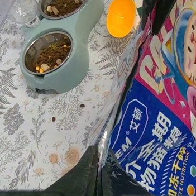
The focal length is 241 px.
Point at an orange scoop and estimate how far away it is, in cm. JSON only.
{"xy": [120, 14], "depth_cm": 51.4}
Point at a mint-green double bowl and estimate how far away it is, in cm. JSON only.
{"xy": [74, 70], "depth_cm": 50.0}
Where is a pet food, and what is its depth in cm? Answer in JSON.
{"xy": [46, 54], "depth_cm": 53.6}
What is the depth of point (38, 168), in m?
0.466
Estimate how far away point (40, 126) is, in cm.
50.3
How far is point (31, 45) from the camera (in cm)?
54.0
